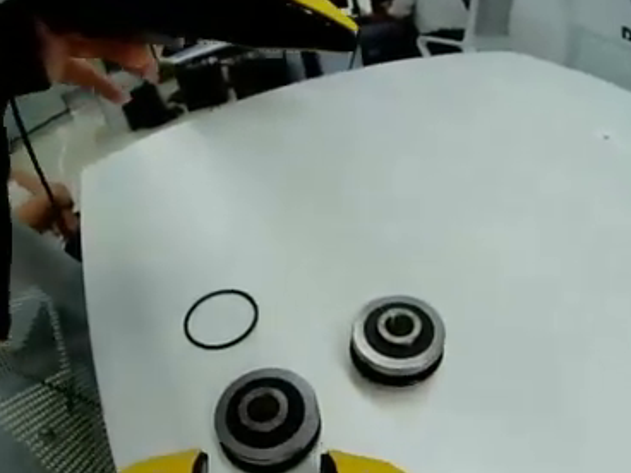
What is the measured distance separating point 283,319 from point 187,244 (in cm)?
11.0

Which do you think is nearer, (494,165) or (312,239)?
(312,239)

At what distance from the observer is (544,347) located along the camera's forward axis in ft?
0.499

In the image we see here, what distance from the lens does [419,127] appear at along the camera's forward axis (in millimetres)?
388

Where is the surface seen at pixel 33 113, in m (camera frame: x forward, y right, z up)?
(3.680, -3.760, 1.847)

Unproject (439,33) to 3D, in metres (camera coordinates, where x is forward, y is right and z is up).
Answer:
(1.728, 0.727, 1.144)

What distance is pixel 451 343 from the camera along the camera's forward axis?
0.537 ft

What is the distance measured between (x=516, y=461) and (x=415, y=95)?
0.492 m

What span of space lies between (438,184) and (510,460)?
216mm

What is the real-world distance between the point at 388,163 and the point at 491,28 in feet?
5.983

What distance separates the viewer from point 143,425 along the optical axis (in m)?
0.140

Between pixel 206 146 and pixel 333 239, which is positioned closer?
pixel 333 239

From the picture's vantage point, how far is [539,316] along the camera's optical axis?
0.551 feet

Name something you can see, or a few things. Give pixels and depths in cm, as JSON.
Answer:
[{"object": "table", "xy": [534, 215], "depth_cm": 23.9}]

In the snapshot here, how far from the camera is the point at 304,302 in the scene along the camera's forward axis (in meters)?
0.197

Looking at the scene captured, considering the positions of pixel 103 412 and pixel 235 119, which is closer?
pixel 103 412

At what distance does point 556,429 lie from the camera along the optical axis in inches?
4.61

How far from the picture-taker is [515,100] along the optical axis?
0.474m
